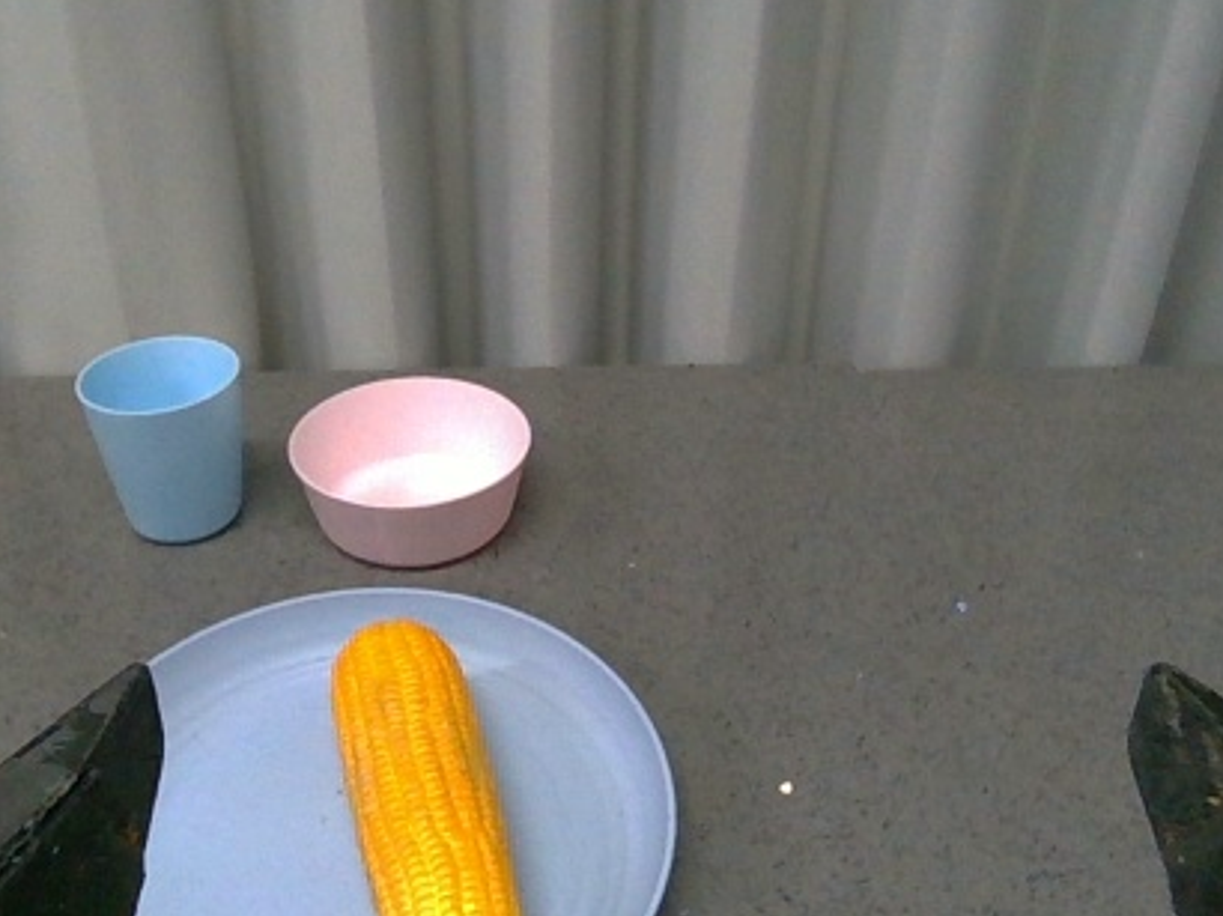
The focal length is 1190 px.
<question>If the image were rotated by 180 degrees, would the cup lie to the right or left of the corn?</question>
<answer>right</answer>
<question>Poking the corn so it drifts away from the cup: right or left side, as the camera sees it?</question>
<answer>left</answer>
